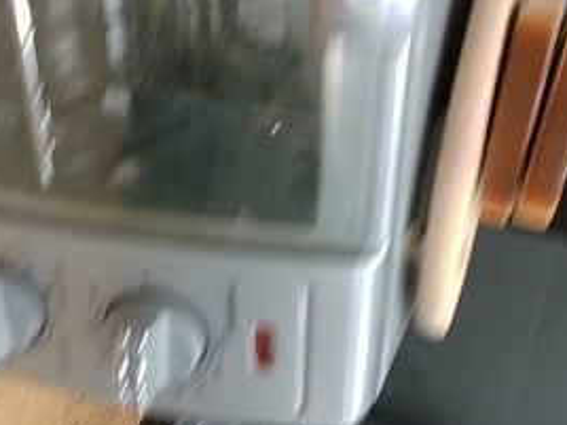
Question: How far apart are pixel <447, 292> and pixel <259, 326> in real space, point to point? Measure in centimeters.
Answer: 6.9 centimeters

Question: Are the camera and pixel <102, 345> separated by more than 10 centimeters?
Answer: yes

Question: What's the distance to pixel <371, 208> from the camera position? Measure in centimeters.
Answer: 20.3 centimeters

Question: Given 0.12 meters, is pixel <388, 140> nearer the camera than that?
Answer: no

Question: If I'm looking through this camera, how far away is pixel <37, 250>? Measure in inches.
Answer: 9.0 inches

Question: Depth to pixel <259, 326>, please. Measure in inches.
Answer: 8.7 inches

